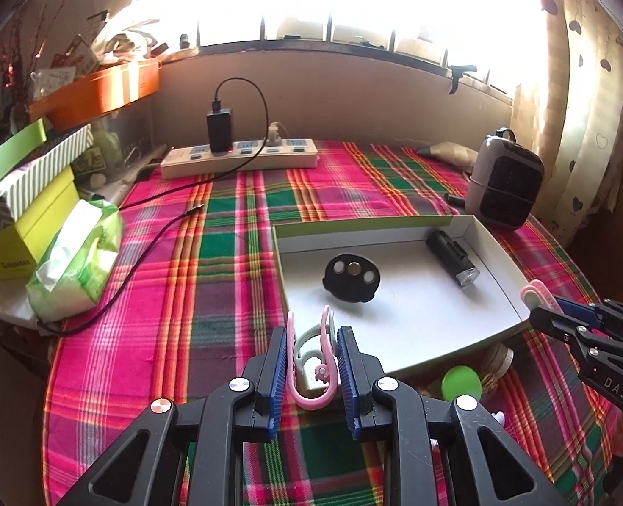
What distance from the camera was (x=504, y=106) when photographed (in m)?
0.484

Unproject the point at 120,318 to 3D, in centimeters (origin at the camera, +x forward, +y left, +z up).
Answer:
(18.1, 16.9, -5.5)

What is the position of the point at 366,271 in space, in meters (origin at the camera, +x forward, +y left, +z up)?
(0.212, -0.045, -0.015)

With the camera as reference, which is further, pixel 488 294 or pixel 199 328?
pixel 488 294

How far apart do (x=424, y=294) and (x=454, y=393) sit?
0.108 meters

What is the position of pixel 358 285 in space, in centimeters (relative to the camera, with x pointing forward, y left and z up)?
(20.9, -3.8, -2.6)

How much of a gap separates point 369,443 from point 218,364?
118 mm

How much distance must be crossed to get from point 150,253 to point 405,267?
10.37 inches

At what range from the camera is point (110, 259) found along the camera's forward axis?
0.209m

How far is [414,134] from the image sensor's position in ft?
1.824

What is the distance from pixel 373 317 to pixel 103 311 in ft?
0.799

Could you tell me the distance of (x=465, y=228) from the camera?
0.283 metres

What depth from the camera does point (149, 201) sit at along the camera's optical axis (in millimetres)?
316

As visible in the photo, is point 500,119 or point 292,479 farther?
point 500,119

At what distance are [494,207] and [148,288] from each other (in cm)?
43.5

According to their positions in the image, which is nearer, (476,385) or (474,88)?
(476,385)

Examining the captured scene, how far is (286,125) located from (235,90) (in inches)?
5.46

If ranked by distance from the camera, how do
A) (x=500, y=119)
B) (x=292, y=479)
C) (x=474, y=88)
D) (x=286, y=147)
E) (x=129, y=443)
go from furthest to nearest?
(x=500, y=119), (x=474, y=88), (x=286, y=147), (x=292, y=479), (x=129, y=443)

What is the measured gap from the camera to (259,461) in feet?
0.393

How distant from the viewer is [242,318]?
0.197m

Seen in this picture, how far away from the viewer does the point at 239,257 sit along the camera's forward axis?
245mm

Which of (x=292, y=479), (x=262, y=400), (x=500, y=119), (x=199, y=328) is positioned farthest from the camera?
(x=500, y=119)

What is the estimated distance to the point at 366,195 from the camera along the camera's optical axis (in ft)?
1.118
